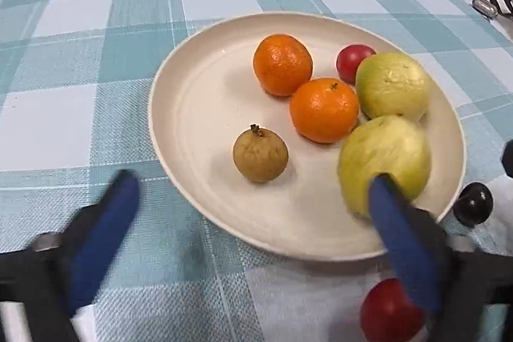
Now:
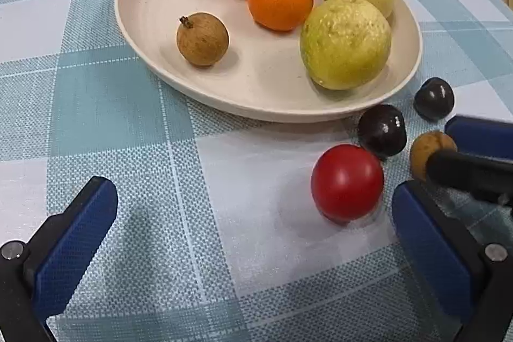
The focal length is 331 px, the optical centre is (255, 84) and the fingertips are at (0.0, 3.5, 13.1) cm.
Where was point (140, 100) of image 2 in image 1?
[184, 236]
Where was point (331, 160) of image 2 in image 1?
[378, 295]
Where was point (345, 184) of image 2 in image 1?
[391, 315]
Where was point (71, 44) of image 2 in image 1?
[100, 155]
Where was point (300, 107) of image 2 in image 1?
[348, 250]
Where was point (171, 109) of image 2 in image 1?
[219, 250]
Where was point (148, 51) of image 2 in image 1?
[188, 180]
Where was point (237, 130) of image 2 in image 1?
[287, 269]
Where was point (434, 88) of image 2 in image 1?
[475, 196]
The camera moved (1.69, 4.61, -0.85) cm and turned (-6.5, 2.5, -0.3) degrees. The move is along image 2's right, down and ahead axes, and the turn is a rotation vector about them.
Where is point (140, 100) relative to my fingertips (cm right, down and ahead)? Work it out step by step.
Same point in image 1: (184, 236)
Lens distortion: too large to triangulate
Depth by eye ≈ 16.3 cm
Right of the camera ≈ -5.9 cm
Down from the camera ≈ 0.8 cm
From the fingertips = (right, down, depth) - fingertips = (-5.9, 0.8, 16.3) - (0.0, 3.5, 13.1) = (-5.9, -2.7, 3.2) cm
Between the fingers? no
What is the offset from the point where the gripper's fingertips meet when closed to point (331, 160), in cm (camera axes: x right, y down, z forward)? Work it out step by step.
Same point in image 1: (378, 295)
Lens distortion: too large to triangulate
Depth by eye ≈ 13.0 cm
Right of the camera ≈ 3.1 cm
Down from the camera ≈ 3.1 cm
From the fingertips = (right, down, depth) - fingertips = (3.1, 3.1, 13.0) - (0.0, 3.5, 13.1) = (3.1, -0.4, -0.1) cm
Between the fingers? maybe
